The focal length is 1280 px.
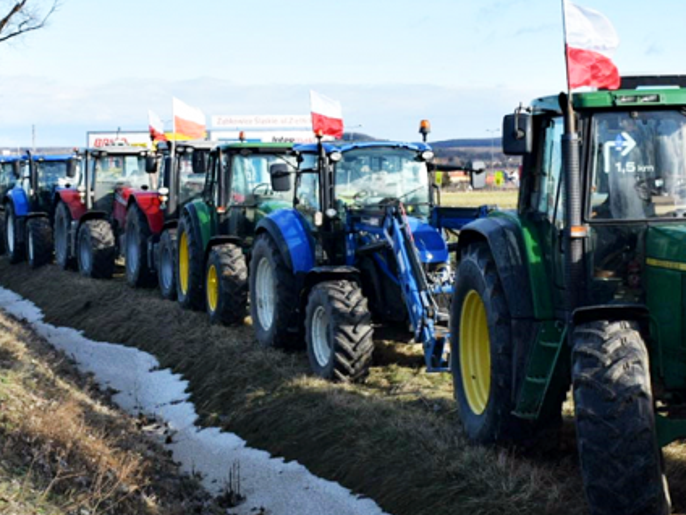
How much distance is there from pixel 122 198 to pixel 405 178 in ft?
29.5

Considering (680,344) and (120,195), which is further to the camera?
(120,195)

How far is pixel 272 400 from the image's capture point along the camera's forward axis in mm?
11482

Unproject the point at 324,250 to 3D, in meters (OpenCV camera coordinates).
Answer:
(-0.19, -0.07, 12.89)

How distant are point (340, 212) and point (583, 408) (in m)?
6.53

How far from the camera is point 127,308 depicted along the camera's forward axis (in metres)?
17.9

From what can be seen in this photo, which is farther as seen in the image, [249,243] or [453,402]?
[249,243]

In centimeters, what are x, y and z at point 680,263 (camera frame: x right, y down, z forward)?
(182, 3, 705)

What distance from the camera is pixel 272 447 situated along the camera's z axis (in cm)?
1060

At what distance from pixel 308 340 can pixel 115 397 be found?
278 centimetres

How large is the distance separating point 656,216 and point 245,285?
8176 millimetres

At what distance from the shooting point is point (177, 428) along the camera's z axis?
1209 centimetres

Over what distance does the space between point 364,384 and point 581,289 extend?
422 cm

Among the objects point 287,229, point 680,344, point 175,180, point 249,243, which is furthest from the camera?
point 175,180

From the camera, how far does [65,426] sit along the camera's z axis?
9858 millimetres

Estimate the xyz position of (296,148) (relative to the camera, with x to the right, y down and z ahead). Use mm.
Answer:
(-517, -1223, 14344)

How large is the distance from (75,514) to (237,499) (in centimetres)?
204

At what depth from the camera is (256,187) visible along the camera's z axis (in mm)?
15936

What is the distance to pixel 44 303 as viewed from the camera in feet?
68.1

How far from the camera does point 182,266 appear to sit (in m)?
17.3

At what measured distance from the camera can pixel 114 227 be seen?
22.1 m

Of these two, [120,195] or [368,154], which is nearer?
[368,154]

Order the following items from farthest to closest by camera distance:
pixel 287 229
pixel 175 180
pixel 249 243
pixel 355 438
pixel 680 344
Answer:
pixel 175 180 > pixel 249 243 > pixel 287 229 > pixel 355 438 > pixel 680 344
